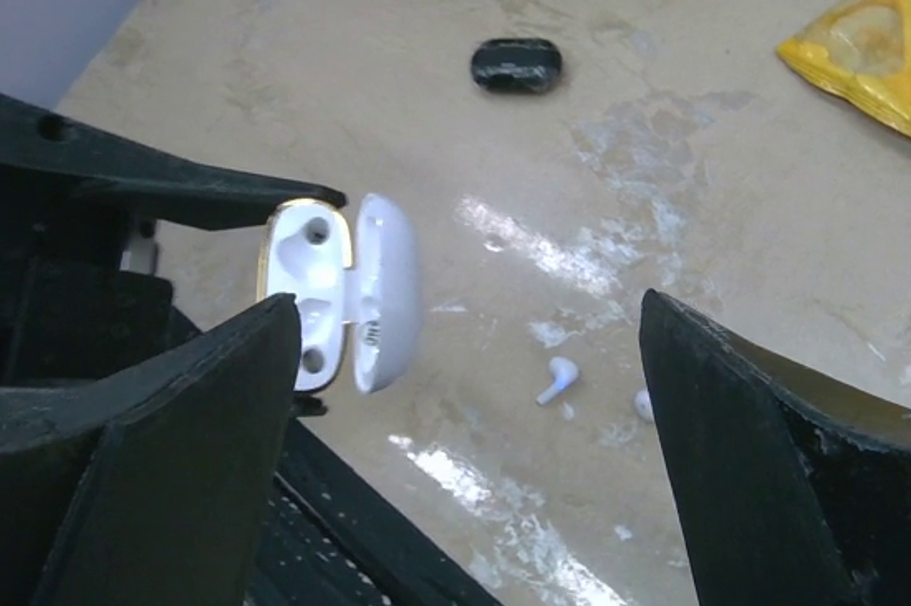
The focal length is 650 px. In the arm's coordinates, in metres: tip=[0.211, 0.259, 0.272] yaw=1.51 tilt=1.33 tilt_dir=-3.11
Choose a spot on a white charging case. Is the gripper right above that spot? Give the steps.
White charging case: pixel (348, 277)
Spot straight below the gripper: (623, 438)
Error right in the picture ≈ -0.037 m
Error up in the picture ≈ 0.015 m
Picture right, in the arm's axes = (cos(yaw), sin(yaw)) = (cos(1.51), sin(1.51)) = (0.061, 0.998)
Picture up, in the arm's axes = (-sin(yaw), cos(yaw)) = (-0.998, 0.061)
Move = error right × picture right + error up × picture up = -0.037 × (0.061, 0.998) + 0.015 × (-0.998, 0.061) = (-0.017, -0.036) m
New position = tip + move = (0.211, 0.259) + (-0.017, -0.036) = (0.194, 0.223) m
Distance to move = √((-0.017)² + (-0.036)²) = 0.040 m
Lined up (within 0.02 m)? 0.040 ≥ 0.02, so no
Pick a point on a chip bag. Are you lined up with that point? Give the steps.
Chip bag: pixel (900, 48)
Spot straight below the gripper: (623, 438)
Error right in the picture ≈ 0.183 m
Error up in the picture ≈ 0.206 m
Picture right, in the arm's axes = (cos(yaw), sin(yaw)) = (cos(1.51), sin(1.51)) = (0.061, 0.998)
Picture up, in the arm's axes = (-sin(yaw), cos(yaw)) = (-0.998, 0.061)
Move = error right × picture right + error up × picture up = 0.183 × (0.061, 0.998) + 0.206 × (-0.998, 0.061) = (-0.194, 0.195) m
New position = tip + move = (0.211, 0.259) + (-0.194, 0.195) = (0.017, 0.454) m
Distance to move = √((-0.194)² + 0.195²) = 0.275 m
Lined up (within 0.02 m)? 0.275 ≥ 0.02, so no
